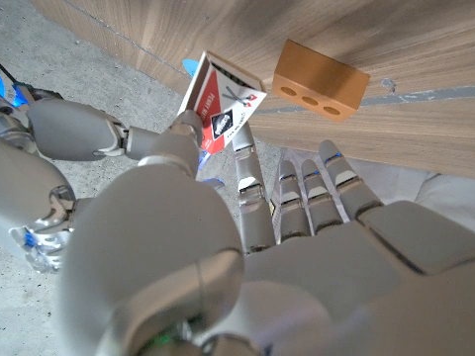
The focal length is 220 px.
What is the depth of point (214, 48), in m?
0.336
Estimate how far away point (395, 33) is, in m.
0.180
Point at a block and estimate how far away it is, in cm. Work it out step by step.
Position in the image: (319, 83)
Edges: (277, 65), (360, 101)
Size in the image = sqrt((360 - 277)^2 + (101 - 65)^2) = 90 px
True size: about 10.0 cm
Depth = focal length * true size / size in the image = 220 * 10.0 / 90 = 24.4 cm
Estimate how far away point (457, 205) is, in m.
0.394
